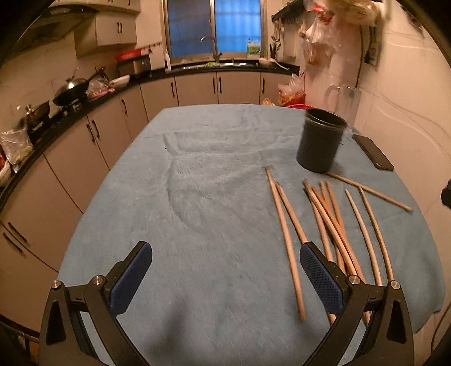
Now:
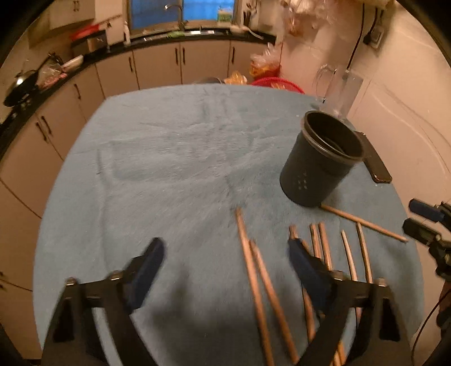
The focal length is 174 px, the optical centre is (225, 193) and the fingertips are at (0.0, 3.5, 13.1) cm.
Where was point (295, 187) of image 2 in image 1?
[306, 156]
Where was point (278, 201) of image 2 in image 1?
[295, 167]
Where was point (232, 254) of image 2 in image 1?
[264, 189]
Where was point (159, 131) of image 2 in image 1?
[210, 129]
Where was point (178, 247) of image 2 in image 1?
[227, 183]
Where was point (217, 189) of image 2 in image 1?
[253, 157]
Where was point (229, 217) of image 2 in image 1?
[261, 172]
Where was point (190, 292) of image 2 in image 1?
[234, 207]
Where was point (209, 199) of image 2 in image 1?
[248, 162]
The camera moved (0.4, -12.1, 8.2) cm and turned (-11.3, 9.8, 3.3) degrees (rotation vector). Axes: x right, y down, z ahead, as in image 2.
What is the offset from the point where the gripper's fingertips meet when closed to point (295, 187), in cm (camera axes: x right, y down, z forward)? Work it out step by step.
In image 1: (306, 156)
Lens distortion: too large to triangulate
Estimated depth ≈ 19.8 cm
Right of the camera ≈ 8.5 cm
Down from the camera ≈ -0.6 cm
Offset = (right, down, depth) - fingertips = (8.5, -0.6, 19.8) - (0.0, 3.5, 13.1) = (8.5, -4.1, 6.7) cm
Would closing now pinch that exact spot? no
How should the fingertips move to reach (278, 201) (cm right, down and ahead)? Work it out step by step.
In image 1: (295, 167)
Lens distortion: small
With the camera's turn undone = (295, 167) rotated by (11.3, -9.8, -3.3) degrees = (262, 129)
Parallax in y = 129 - 201 = -72 px
Pixels from centre = 129 - 193 = -64 px
Depth = (focal length * move down - pixels from centre * move ahead) / parallax = (174 * (-12.1) - (-64) * 8.2) / (-72) = (-2105.4 - (-524.8)) / (-72) = -1580.6 / (-72) = 22.0 cm
Right of the camera ≈ 6.9 cm
Down from the camera ≈ 1.1 cm
Offset = (right, down, depth) - fingertips = (6.9, 1.1, 22.0) - (0.0, 3.5, 13.1) = (6.9, -2.4, 8.9) cm
Would closing now pinch that exact spot? no
